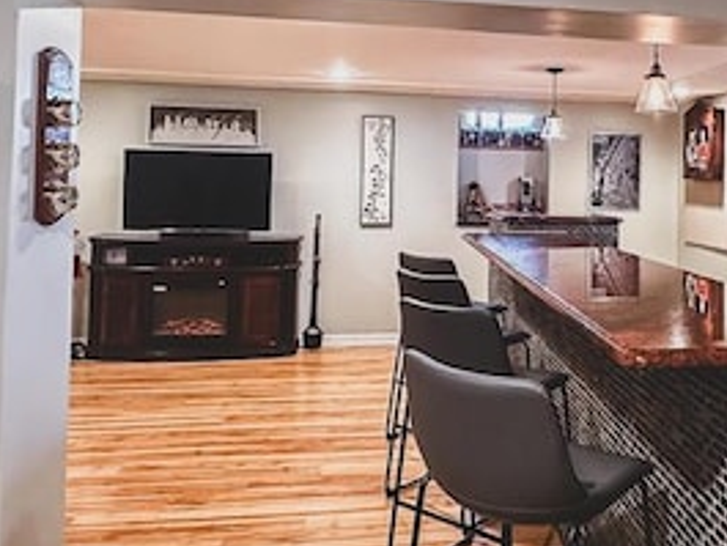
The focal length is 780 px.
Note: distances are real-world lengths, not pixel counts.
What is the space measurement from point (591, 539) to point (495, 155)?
472 centimetres

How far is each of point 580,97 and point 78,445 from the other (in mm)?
4712

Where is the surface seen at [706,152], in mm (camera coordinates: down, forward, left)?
(-1000, 6137, -2890)

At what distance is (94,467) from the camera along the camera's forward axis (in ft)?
14.5

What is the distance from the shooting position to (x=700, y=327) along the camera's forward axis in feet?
5.94

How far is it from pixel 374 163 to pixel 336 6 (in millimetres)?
4698

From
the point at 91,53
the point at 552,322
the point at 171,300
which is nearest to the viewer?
the point at 552,322

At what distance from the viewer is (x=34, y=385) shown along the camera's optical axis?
2.45 metres

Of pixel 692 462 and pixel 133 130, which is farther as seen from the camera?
pixel 133 130

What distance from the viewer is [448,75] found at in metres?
5.81

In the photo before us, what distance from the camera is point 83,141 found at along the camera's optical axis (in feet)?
22.9

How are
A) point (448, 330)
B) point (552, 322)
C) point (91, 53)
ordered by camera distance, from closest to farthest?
1. point (448, 330)
2. point (552, 322)
3. point (91, 53)

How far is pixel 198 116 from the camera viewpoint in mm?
7024

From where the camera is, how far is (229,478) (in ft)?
13.8

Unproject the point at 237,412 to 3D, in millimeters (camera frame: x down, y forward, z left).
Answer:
(832, 5318, 724)

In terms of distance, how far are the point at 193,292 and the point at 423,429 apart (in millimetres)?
5071

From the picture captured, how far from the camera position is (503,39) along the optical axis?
4.31 meters

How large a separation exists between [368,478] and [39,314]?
6.81ft

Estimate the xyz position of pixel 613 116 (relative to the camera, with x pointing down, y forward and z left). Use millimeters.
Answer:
(-1471, 7009, -2364)

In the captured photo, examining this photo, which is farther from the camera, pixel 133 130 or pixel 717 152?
pixel 133 130

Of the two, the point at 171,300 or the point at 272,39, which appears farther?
the point at 171,300

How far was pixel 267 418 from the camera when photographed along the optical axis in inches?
204

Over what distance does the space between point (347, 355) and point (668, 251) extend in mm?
3118
